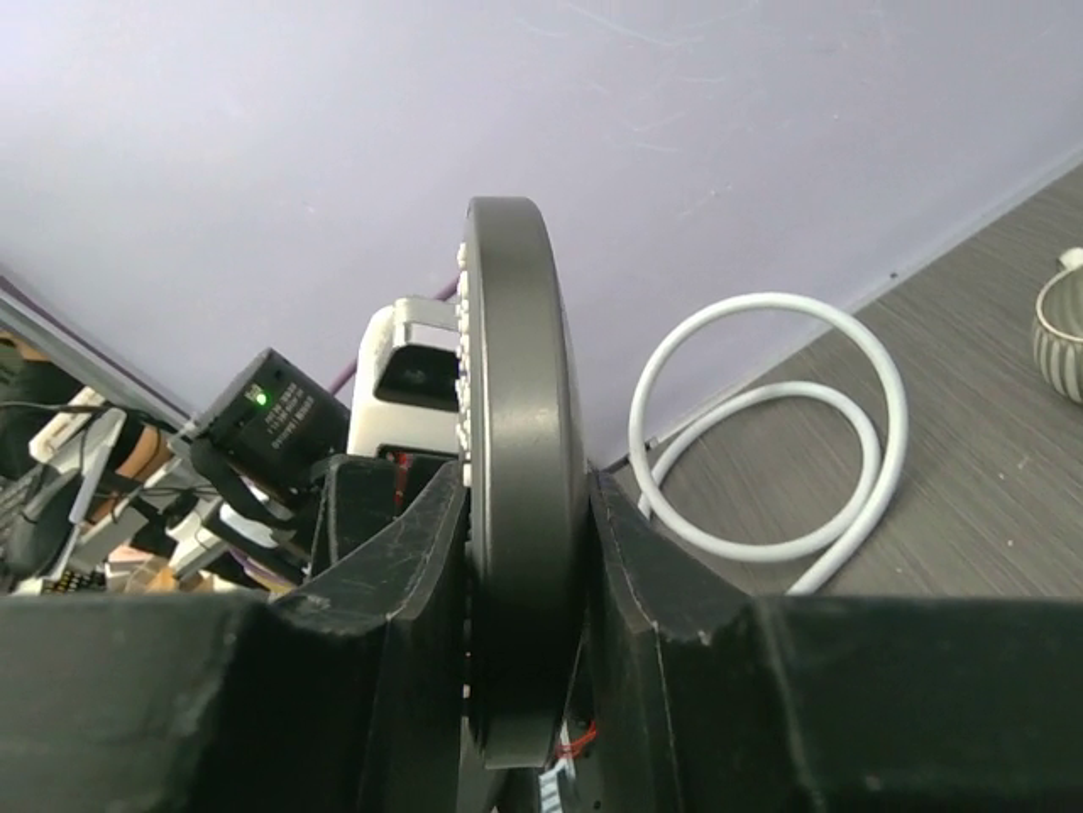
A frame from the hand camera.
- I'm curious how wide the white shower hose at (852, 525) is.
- I'd put it at 21.9 cm.
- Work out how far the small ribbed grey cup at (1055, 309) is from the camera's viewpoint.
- 46.9 cm.
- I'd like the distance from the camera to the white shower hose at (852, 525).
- Its depth is about 51.5 cm.
